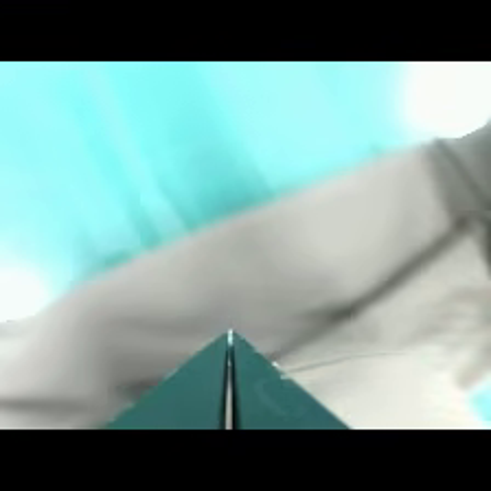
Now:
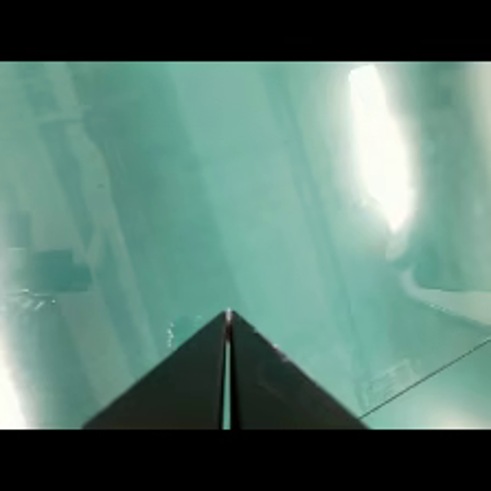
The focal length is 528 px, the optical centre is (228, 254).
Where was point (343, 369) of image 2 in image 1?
out of view
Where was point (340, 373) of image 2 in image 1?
out of view
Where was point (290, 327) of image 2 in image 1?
out of view
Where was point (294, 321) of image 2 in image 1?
out of view
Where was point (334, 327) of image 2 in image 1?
out of view
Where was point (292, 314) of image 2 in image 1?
out of view
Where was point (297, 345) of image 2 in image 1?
out of view
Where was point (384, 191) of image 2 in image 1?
out of view
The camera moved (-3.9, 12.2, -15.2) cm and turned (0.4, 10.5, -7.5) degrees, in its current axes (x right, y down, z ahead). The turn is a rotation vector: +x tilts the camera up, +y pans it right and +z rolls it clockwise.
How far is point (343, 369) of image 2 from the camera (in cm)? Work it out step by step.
Same point in image 1: out of view, so can't triangulate
Depth by eye ≈ 53.5 cm
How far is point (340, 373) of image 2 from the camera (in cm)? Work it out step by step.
Same point in image 1: out of view, so can't triangulate
Depth by eye ≈ 53.4 cm
